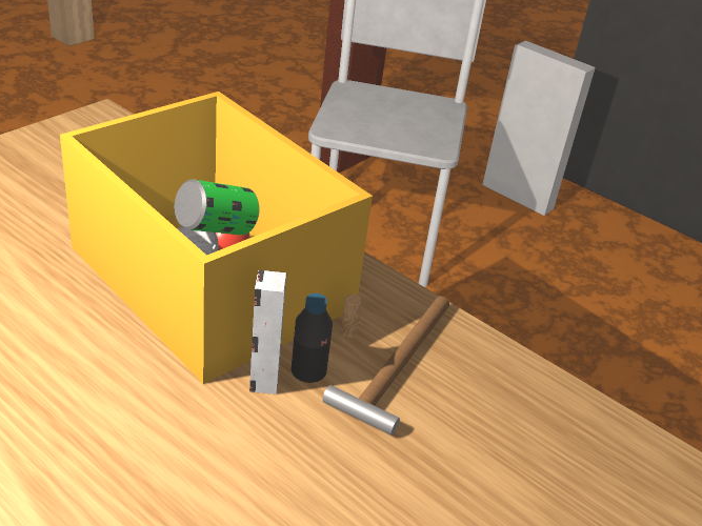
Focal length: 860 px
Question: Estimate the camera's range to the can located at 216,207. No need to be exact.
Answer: Approximately 1.2 meters.

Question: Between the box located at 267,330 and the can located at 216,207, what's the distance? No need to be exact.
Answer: About 0.2 meters.

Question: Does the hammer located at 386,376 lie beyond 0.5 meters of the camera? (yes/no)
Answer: Yes

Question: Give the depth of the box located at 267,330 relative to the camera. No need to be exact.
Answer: Maybe 1.2 meters.

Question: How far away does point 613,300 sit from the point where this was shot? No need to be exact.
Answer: Point 613,300 sits about 2.8 meters away.

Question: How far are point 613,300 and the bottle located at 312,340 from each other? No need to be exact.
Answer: approx 1.8 meters

